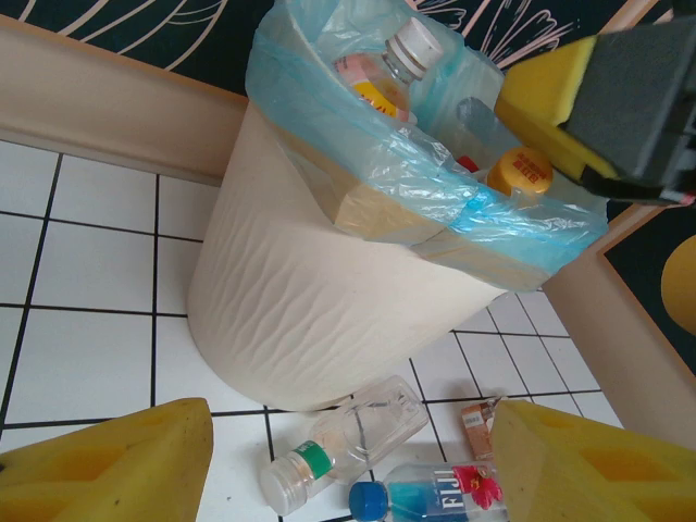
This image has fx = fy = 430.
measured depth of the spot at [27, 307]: 357 millimetres
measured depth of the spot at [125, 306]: 400 millimetres
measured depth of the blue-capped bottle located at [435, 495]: 376 millimetres
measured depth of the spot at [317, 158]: 206 millimetres
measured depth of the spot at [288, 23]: 221 millimetres
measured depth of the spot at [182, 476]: 80 millimetres
